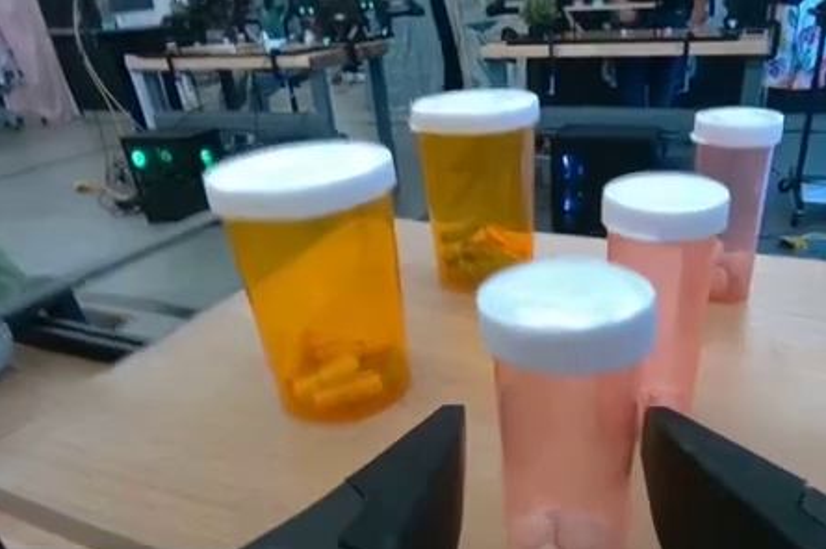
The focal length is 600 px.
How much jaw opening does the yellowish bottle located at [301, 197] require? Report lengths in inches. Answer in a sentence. From the image, the width of the yellowish bottle located at [301, 197] is estimated at 1.5 inches.
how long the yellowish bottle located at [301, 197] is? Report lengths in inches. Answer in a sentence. Tip to tip, the yellowish bottle located at [301, 197] measures about 3.0 inches.
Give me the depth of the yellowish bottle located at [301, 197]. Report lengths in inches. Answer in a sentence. The depth of the yellowish bottle located at [301, 197] is 5.3 inches.
